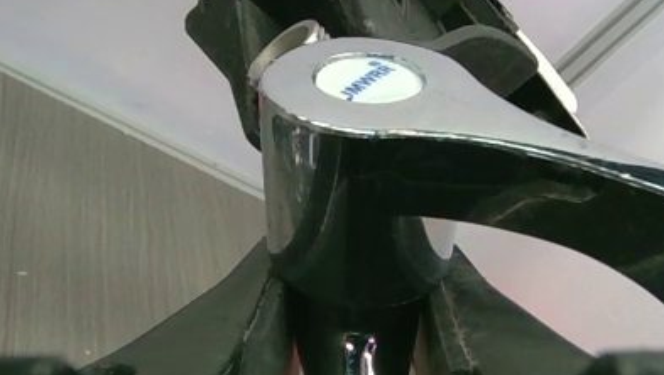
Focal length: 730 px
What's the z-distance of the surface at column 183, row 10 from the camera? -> 74.4 centimeters or so.
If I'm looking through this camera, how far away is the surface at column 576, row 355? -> 8.1 centimeters, roughly.
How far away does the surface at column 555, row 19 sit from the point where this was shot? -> It's about 87.2 centimeters away.
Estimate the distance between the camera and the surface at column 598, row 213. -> It's about 8.1 centimeters away.
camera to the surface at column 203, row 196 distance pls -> Roughly 73.8 centimeters.
